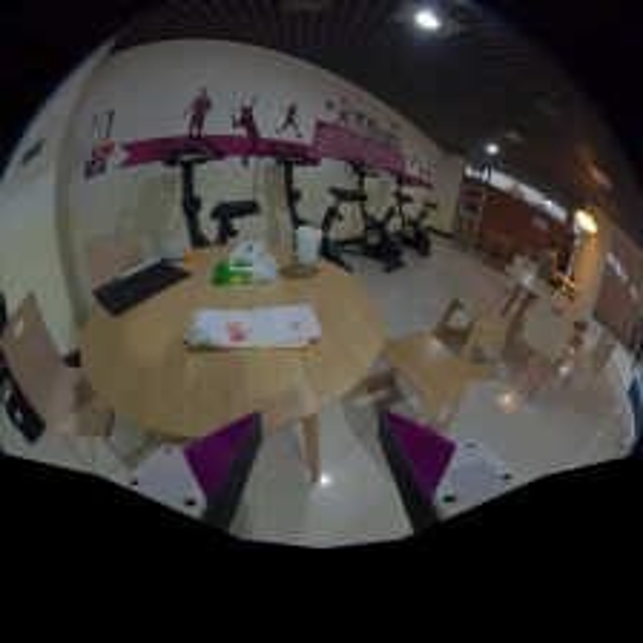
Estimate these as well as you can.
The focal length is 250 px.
Relative to the camera, the round wooden table at (173, 368) sits at a depth of 1.4 ft.
Comparing the white towel at (254, 328) with the green box at (245, 268), the nearer to the camera is the white towel.
From the camera's viewpoint, the closer of the spot at (380, 159) and the spot at (523, 245) is the spot at (380, 159).
Between the spot at (400, 176) and the spot at (288, 469), the more distant from the lens is the spot at (400, 176).
The Euclidean distance from the white towel at (254, 328) to the round wooden table at (173, 368) measures 0.7 ft.
As for the spot at (411, 142) and the spot at (486, 185), the farther away is the spot at (486, 185).
